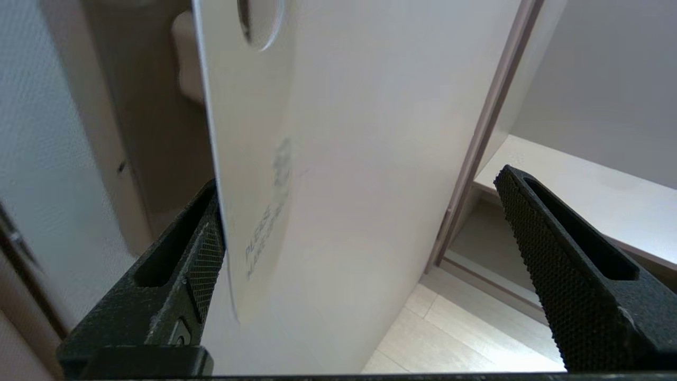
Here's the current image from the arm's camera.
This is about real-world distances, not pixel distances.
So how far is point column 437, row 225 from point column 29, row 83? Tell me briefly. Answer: Straight line: 104.8 centimetres.
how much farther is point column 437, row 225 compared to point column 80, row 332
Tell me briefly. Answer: About 100.8 centimetres.
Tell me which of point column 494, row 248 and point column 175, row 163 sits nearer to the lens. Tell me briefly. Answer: Looks like point column 175, row 163.
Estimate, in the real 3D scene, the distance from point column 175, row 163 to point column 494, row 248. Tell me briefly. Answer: Straight line: 143.9 centimetres.
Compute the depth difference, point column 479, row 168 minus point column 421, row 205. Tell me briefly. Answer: Estimated 32.6 centimetres.
